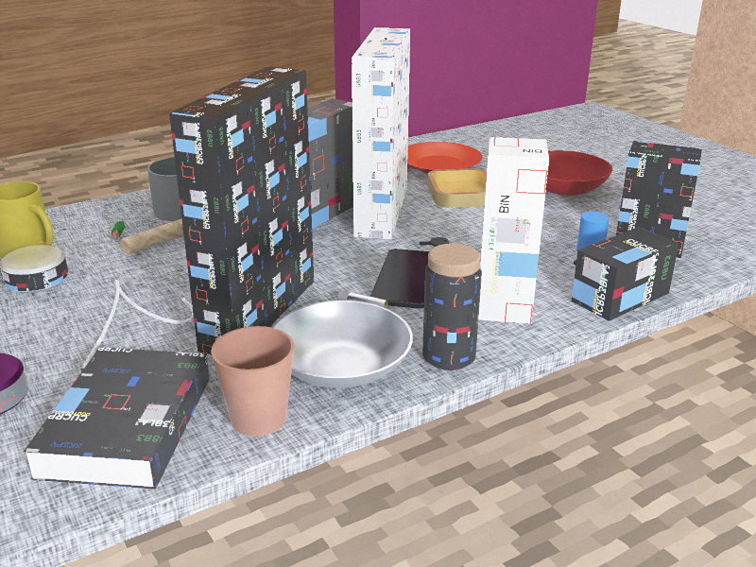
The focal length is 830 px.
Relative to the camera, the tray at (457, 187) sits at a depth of 57.1 in.
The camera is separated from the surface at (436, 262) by 35.5 in.
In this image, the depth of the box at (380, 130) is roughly 46.8 in.
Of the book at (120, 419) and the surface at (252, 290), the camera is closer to the book at (120, 419).
